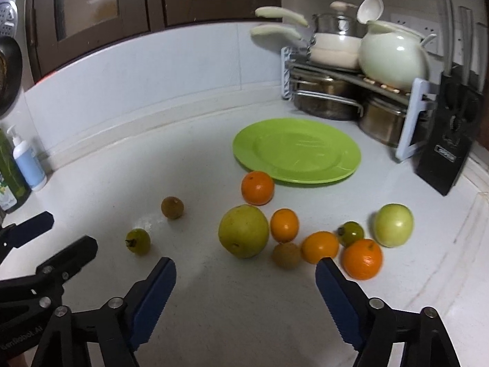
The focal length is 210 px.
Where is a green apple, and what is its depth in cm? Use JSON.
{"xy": [243, 231], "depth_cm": 19.0}
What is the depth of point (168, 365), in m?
0.13
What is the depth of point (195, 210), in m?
0.27
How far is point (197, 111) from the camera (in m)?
0.52
